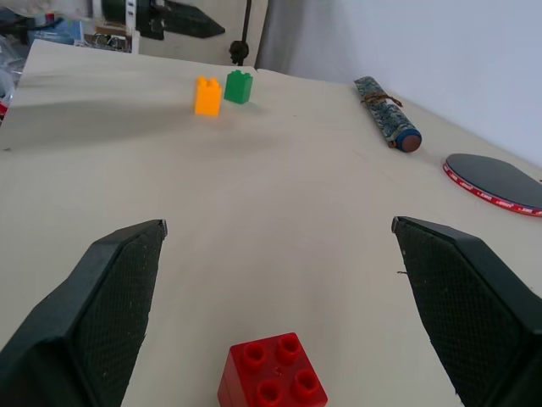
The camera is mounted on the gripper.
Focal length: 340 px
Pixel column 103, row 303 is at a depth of 63 millimeters.
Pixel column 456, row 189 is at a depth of 423 millimeters.
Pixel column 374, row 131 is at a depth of 544 millimeters.
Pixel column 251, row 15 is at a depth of 1176 millimeters.
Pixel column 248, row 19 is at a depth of 1176 millimeters.
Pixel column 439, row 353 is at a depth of 78 millimeters.
